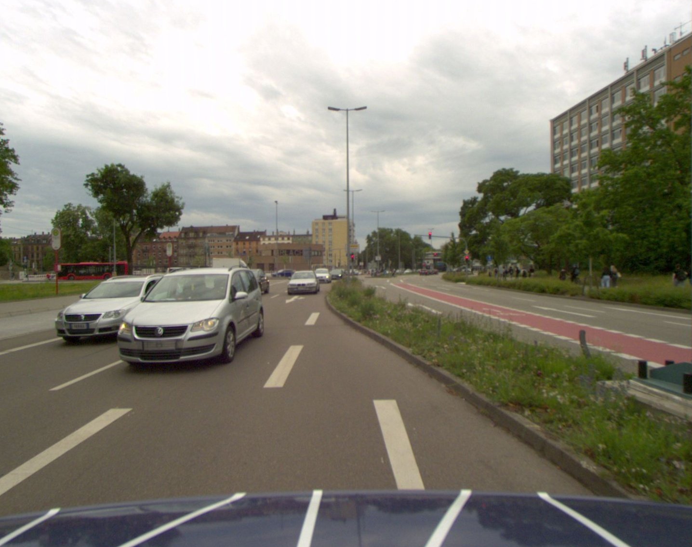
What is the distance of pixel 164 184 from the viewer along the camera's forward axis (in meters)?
41.3

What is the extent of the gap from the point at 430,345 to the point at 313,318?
7.32 meters

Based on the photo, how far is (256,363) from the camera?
7.70 meters

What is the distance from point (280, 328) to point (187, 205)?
3425 cm

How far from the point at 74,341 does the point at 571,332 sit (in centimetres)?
1237

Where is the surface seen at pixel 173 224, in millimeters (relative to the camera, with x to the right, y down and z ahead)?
(-16832, -4717, 41501)

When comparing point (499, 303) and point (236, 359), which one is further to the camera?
point (499, 303)

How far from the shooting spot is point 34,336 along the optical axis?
11.9 meters

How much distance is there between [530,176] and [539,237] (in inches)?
1352

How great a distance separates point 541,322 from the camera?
1467 cm

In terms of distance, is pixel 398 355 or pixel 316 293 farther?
pixel 316 293

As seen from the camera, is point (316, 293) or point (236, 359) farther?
point (316, 293)

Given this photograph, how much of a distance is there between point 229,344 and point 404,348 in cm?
311

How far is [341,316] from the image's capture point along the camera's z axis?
13.4 m

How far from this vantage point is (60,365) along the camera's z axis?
26.1ft

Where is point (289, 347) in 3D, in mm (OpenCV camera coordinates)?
(-1207, 1550, 9206)

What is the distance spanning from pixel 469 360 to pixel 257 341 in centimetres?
481

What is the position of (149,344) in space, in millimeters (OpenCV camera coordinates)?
(-2982, 1074, 6457)

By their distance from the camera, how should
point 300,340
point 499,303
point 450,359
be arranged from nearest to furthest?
point 450,359, point 300,340, point 499,303

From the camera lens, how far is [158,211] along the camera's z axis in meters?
40.3

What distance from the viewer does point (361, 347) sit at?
9.20 metres

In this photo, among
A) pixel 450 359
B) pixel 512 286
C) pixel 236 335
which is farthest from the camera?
pixel 512 286

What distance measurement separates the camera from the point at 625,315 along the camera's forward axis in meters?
17.7
